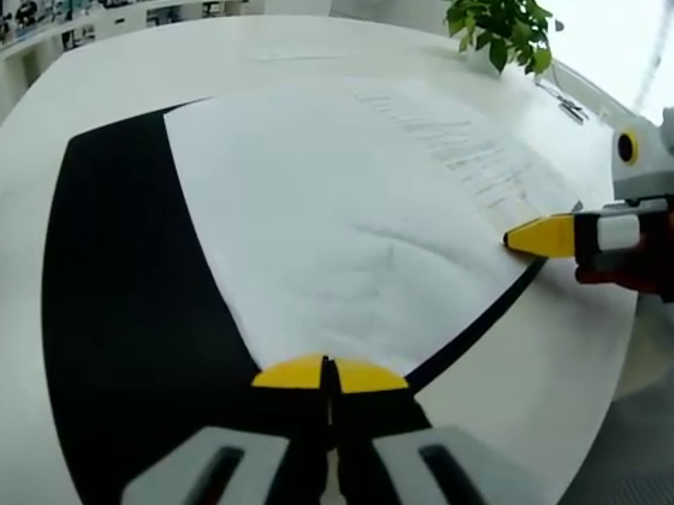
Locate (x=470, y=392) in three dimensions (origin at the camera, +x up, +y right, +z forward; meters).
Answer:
(-0.072, 0.067, 0.128)

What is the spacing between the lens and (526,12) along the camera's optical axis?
20.69 inches

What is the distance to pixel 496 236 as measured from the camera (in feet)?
0.623

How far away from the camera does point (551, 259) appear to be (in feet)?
0.659

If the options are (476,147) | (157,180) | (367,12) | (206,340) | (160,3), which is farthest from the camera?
(367,12)

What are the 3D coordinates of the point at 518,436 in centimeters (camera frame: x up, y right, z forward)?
(-9.9, 9.5, 11.3)

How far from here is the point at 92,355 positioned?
0.333 ft

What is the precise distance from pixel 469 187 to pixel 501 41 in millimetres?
708

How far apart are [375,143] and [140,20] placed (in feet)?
7.258

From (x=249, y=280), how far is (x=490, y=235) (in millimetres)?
159

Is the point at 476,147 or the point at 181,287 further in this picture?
the point at 476,147

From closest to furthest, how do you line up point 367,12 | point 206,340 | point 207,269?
point 206,340 → point 207,269 → point 367,12

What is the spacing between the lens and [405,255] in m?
0.168

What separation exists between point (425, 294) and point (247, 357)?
0.095 meters

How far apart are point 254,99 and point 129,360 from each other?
0.880ft

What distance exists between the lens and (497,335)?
5.96 inches

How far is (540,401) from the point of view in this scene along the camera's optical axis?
0.126 meters

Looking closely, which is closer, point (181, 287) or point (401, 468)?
point (401, 468)

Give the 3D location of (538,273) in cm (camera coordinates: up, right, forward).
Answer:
(-2.0, 15.2, 18.8)

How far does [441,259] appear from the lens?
0.170 m

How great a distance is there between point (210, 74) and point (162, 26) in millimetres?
628

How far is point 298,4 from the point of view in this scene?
2090 millimetres

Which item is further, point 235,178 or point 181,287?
point 235,178
